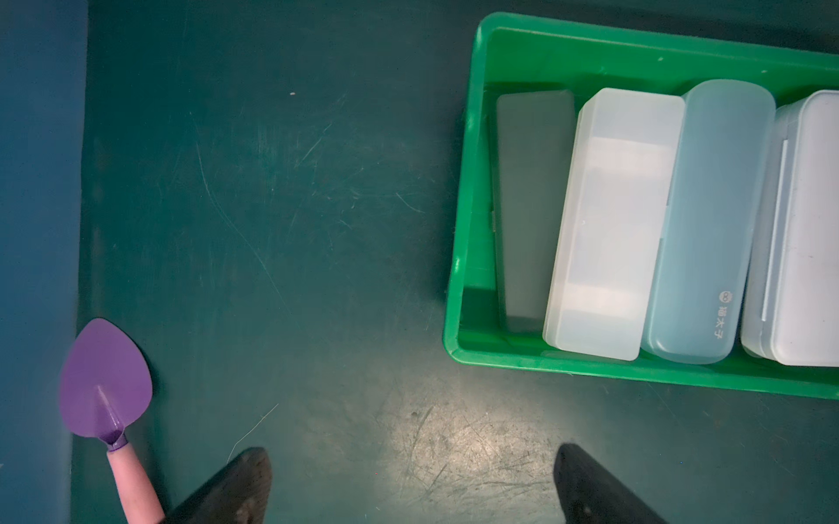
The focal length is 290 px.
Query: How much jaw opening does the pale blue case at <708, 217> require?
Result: 7.3 cm.
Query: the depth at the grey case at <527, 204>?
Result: 26.1 cm.
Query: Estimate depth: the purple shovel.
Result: 27.3 cm.
